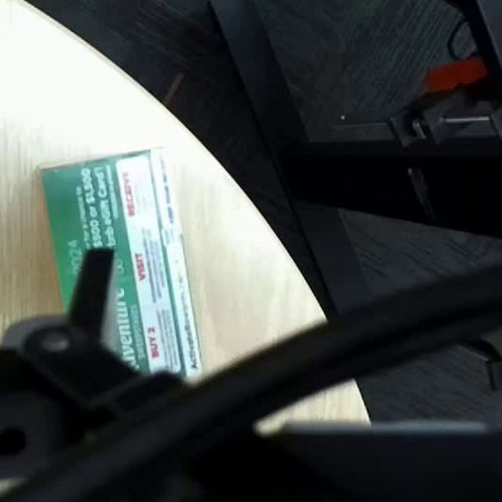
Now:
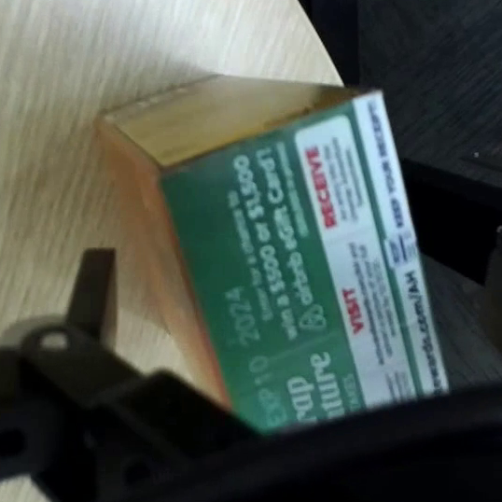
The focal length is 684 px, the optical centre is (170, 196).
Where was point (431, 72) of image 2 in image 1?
[355, 62]
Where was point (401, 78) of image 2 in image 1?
[331, 76]
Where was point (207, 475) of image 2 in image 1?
on the gripper
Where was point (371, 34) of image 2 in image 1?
[290, 47]
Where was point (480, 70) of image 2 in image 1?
[397, 46]
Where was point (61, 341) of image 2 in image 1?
on the gripper
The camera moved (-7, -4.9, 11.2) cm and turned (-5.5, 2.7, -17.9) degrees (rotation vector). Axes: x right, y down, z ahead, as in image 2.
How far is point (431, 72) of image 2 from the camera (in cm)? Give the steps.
Same point in image 1: (355, 62)
Lens distortion: small
Without the rotation = (355, 62) rotated by (5.5, -2.7, 17.9) degrees = (367, 55)
Shift in x = 367 - 431 = -64 px
Pixels from centre = 367 - 170 = 197 px
Depth = (focal length * move right - pixels from centre * move ahead) / shift = (684 * (-7) - 197 * 11.2) / (-64) = (-4788 - 2206.4) / (-64) = -6994.4 / (-64) = 109.3 cm
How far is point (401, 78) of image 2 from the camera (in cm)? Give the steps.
Same point in image 1: (331, 76)
Lens distortion: small
Without the rotation = (331, 76) rotated by (5.5, -2.7, 17.9) degrees = (340, 61)
Shift in x = 340 - 401 = -61 px
Pixels from centre = 340 - 170 = 170 px
Depth = (focal length * move right - pixels from centre * move ahead) / shift = (684 * (-7) - 170 * 11.2) / (-61) = (-4788 - 1904) / (-61) = -6692 / (-61) = 109.7 cm
